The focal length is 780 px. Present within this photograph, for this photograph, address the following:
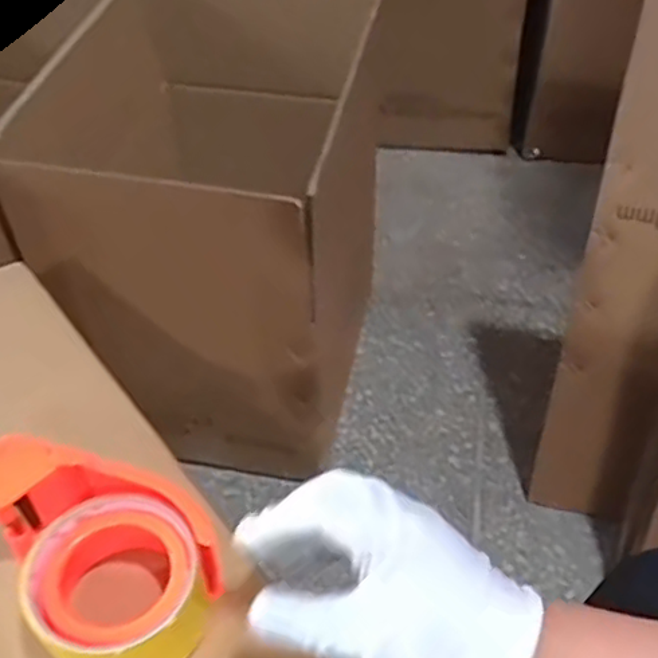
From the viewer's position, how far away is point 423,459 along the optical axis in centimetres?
99.9

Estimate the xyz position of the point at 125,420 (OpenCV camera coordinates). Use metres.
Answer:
(-0.134, 0.061, 0.509)

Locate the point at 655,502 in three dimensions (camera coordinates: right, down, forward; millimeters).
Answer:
(329, 175, 769)

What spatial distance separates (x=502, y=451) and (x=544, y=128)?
2.061 ft

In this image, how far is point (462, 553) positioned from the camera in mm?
364

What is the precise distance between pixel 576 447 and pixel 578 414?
1.83 inches

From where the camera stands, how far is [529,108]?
1347mm

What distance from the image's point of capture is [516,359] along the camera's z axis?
1.12 m

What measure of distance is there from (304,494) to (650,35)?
57.5 cm

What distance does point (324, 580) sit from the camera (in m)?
0.35

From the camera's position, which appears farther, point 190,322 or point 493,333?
point 493,333

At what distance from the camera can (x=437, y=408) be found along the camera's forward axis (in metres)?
1.06

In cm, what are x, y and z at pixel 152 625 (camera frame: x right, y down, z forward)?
(-8.6, 14.4, 37.1)

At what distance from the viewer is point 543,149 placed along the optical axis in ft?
4.52

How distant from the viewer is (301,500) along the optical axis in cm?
36.6

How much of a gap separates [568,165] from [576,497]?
65.3 centimetres

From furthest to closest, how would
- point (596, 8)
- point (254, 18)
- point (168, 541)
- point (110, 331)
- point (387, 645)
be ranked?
point (596, 8) → point (254, 18) → point (110, 331) → point (168, 541) → point (387, 645)

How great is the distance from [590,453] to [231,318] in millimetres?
446

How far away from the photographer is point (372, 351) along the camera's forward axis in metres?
1.14

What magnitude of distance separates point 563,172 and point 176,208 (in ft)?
2.88

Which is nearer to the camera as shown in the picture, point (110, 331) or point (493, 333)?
point (110, 331)

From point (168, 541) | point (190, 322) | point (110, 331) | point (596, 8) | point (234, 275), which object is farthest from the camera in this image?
point (596, 8)

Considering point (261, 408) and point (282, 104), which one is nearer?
point (261, 408)
